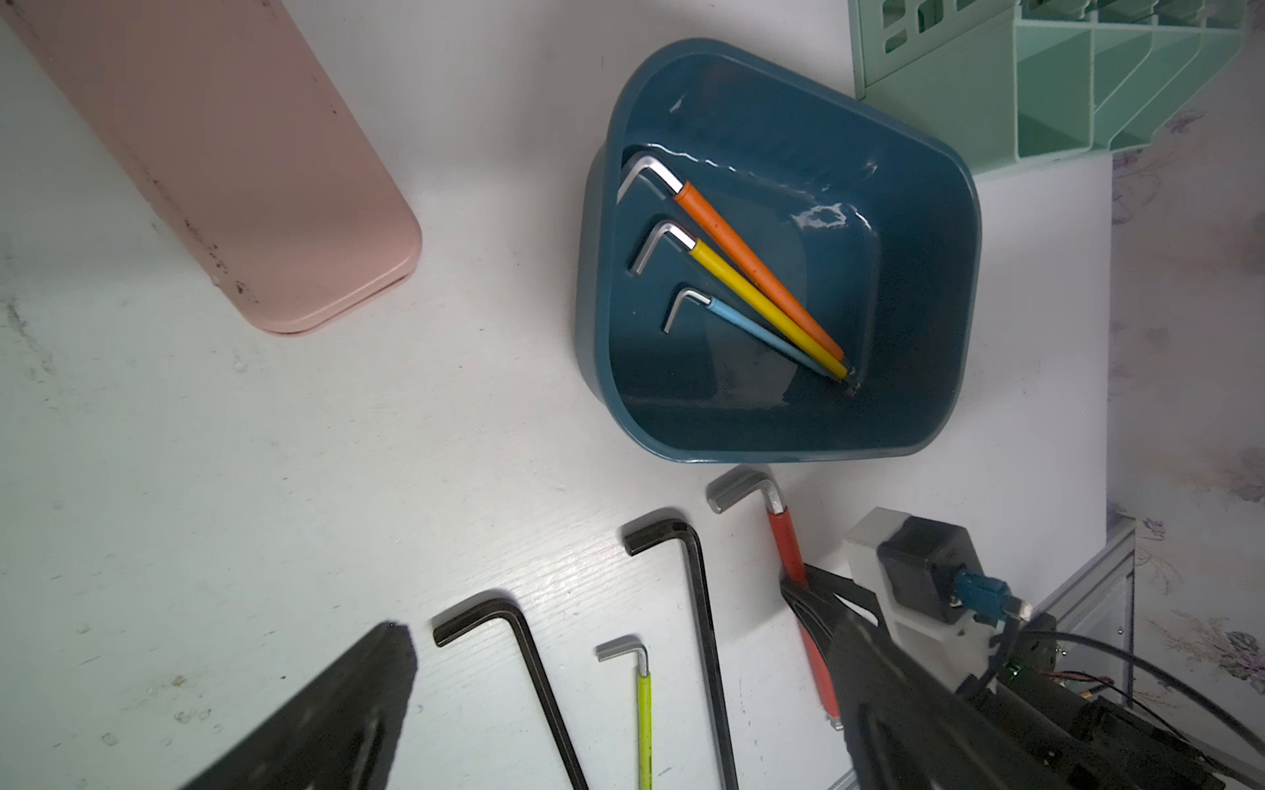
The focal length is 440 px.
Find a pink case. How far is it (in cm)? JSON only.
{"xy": [199, 86], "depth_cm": 14.5}
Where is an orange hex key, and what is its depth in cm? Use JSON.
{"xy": [687, 195], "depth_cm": 24.1}
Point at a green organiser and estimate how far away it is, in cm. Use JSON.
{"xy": [1043, 67], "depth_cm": 27.6}
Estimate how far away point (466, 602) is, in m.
0.23
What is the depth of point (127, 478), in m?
0.17
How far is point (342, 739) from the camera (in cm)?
7.3
